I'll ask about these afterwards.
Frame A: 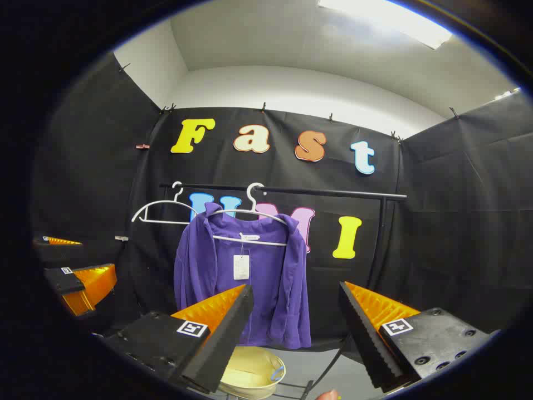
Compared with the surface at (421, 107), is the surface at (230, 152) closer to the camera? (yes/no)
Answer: yes
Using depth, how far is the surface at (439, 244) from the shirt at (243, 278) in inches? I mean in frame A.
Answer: 39.1 inches
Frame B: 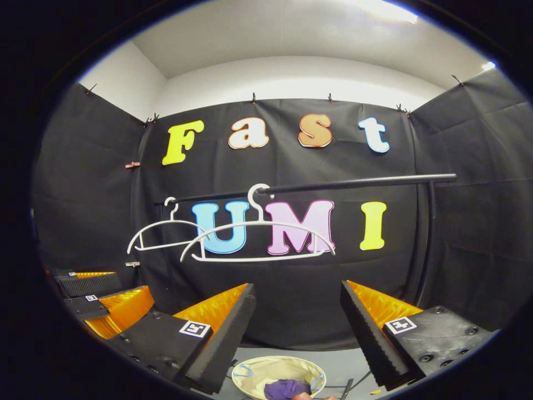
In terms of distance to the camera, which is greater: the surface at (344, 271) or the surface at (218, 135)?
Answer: the surface at (218, 135)
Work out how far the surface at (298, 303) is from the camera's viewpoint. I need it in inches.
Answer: 31.2 inches
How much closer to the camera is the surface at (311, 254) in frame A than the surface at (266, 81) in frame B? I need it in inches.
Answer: 6.0 inches
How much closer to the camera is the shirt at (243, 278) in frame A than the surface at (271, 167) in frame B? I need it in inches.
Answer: 17.0 inches
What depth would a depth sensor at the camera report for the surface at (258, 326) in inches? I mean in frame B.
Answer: 32.0 inches
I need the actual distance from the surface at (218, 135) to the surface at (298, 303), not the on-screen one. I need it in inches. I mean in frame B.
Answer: 46.3 inches
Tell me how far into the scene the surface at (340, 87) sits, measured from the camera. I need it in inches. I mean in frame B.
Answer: 41.2 inches
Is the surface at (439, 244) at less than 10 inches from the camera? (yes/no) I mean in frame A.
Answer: no
